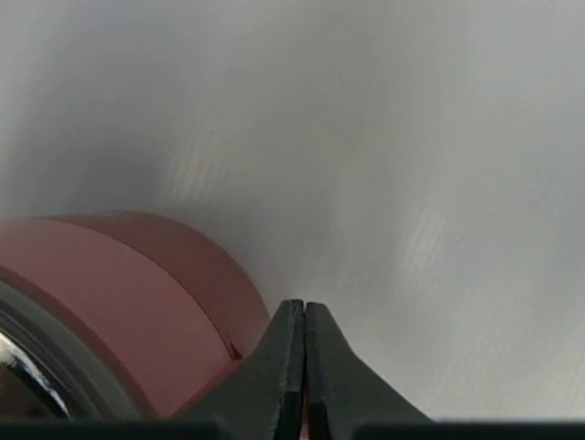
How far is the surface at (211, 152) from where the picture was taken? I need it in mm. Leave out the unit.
291
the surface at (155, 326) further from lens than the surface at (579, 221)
No.
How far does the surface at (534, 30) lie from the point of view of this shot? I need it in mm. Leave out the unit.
270
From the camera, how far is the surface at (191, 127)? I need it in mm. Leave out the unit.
291
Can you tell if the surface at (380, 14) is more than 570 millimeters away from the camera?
No.
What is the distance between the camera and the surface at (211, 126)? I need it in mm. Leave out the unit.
290
